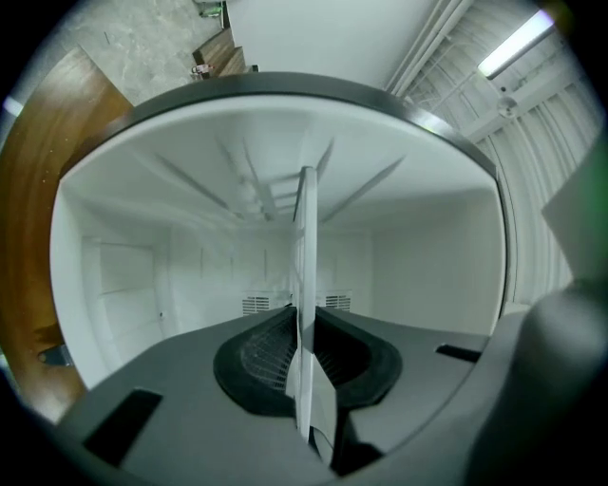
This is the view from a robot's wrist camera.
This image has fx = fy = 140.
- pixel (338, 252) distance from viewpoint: 24 cm
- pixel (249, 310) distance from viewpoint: 22 cm
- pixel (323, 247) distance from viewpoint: 24 cm
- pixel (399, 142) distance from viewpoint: 6 cm
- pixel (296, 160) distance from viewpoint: 8 cm
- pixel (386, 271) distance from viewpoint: 21 cm
